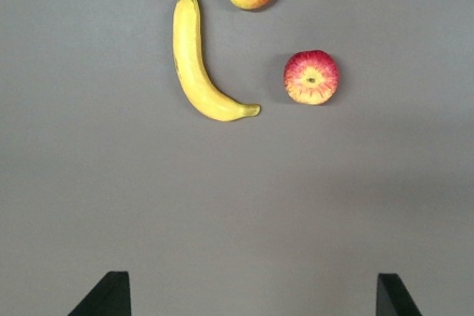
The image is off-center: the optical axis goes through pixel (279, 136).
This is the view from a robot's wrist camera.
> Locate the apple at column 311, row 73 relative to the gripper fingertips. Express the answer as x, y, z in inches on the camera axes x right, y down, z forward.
(2.0, -5.7, 15.1)
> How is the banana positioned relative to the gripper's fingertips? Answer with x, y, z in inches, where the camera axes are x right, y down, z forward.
(-3.0, -4.2, 16.7)
